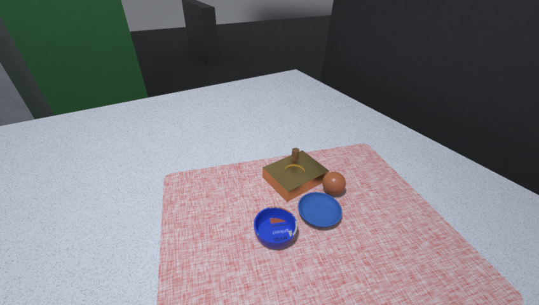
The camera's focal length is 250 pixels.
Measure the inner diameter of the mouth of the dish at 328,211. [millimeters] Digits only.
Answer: 65
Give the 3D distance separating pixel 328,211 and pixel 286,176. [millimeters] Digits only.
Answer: 90
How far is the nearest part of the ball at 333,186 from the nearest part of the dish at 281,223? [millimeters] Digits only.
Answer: 85
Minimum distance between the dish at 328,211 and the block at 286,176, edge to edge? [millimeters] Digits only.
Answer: 12
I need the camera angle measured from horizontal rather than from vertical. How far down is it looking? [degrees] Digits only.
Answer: 37
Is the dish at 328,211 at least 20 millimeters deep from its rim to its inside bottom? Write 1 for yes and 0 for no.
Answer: 0
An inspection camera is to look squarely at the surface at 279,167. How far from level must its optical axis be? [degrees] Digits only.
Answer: 90
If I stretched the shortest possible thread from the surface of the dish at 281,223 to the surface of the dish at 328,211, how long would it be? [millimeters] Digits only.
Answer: 16
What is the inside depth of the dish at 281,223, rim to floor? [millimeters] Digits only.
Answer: 20
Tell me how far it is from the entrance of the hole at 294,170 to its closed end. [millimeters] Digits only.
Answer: 4
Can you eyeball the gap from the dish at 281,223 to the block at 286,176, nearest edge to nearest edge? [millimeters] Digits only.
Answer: 33
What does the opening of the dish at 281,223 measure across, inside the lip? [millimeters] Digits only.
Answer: 58
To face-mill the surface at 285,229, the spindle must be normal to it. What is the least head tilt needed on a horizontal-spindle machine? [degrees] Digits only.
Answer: 90
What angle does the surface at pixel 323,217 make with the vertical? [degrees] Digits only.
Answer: 90
